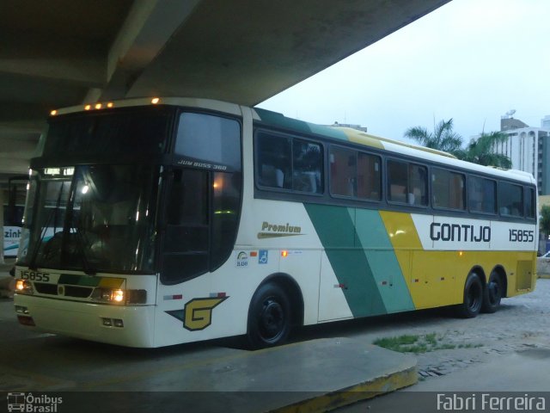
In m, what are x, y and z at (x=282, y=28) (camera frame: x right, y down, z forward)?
(0.13, -3.08, 10.31)

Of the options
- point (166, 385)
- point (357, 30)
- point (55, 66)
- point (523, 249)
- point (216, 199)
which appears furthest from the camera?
point (523, 249)

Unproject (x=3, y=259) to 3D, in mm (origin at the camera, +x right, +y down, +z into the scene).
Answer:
(-14379, 2794, 31406)

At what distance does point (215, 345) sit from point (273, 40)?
5.60 meters

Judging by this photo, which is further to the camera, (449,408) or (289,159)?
(289,159)

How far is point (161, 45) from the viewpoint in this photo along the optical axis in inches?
415

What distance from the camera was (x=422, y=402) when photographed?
6.48 m

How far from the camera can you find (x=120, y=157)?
24.1ft

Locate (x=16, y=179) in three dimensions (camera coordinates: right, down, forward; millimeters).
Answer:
(-3743, -392, 8609)

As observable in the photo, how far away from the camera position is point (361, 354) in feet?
25.0

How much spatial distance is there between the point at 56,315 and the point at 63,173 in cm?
183

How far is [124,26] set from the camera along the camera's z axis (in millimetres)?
11125

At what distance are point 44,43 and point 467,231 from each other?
10.1 meters

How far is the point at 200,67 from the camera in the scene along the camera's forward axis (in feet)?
42.7

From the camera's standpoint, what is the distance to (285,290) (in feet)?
29.9

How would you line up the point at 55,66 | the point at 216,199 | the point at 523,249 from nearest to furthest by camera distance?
the point at 216,199 → the point at 55,66 → the point at 523,249

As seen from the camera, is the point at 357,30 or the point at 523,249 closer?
the point at 357,30

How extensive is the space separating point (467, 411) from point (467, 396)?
56 cm

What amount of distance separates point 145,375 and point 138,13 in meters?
6.03

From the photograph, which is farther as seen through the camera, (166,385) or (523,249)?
(523,249)

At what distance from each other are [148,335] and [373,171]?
18.3 feet

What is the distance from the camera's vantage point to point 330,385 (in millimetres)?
6223

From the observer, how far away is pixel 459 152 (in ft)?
117
